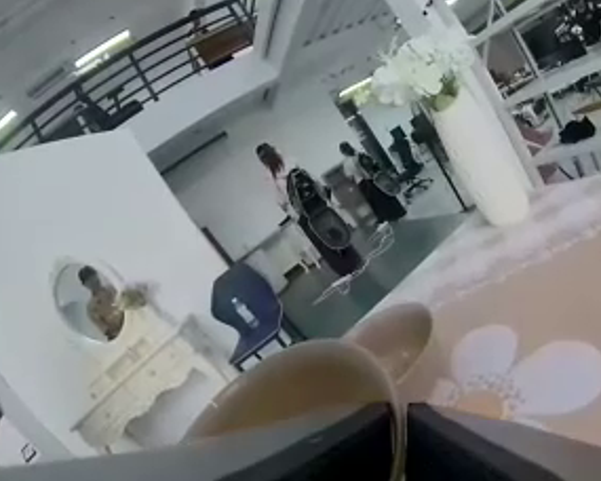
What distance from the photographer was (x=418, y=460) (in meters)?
0.083

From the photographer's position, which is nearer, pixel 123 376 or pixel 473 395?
pixel 473 395

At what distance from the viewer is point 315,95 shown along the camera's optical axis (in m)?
5.203

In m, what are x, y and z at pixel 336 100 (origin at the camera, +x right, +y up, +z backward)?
(0.525, 2.410, -5.261)

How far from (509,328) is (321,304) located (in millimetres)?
2878

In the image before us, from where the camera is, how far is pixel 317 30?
3721 mm

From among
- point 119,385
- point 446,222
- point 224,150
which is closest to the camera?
point 119,385

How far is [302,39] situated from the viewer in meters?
3.332

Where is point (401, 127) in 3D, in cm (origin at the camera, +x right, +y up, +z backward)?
(183.2, 218.1, -566.0)

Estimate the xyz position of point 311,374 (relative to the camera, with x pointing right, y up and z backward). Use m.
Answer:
(0.003, -0.058, -0.136)

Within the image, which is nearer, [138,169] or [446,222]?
[138,169]

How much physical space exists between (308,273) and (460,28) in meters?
3.543

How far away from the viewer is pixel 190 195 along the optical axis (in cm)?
473.9

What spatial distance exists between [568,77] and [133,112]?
4.374 metres

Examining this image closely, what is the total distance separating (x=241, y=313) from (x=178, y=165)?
126.60 inches

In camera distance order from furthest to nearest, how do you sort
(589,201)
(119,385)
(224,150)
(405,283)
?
(224,150) > (119,385) > (405,283) > (589,201)

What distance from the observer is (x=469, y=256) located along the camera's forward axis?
36.0 cm

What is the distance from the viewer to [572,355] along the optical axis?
0.146 meters

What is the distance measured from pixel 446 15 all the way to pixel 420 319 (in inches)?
81.57

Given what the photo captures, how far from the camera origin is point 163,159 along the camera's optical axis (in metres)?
4.428

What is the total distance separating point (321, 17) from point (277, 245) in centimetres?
312.6

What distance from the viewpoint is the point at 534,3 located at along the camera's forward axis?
1.037 m
